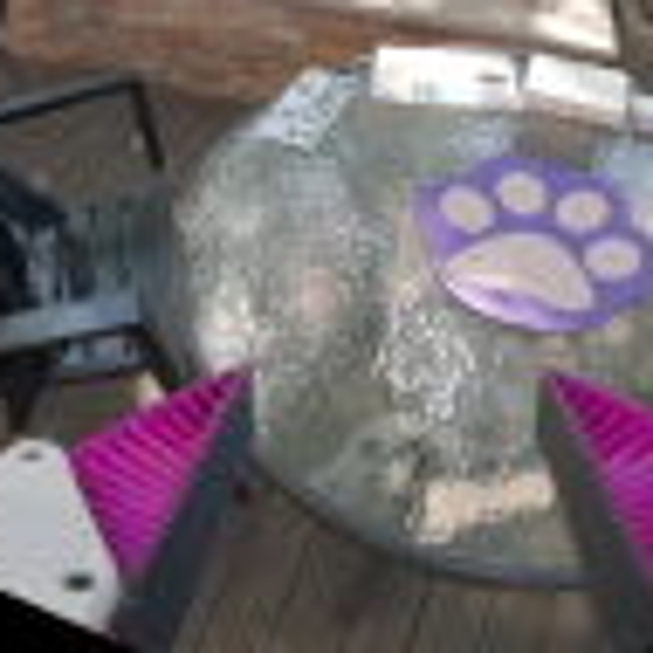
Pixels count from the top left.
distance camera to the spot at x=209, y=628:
104.1 cm.
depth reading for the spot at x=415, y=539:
42.7 cm.
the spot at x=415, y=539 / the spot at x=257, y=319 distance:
24.4 cm.
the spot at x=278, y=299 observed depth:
56.9 cm.
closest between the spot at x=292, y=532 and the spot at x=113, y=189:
The spot at x=292, y=532.
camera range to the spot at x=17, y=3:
208.3 cm.
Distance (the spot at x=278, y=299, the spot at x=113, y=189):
142.9 cm.
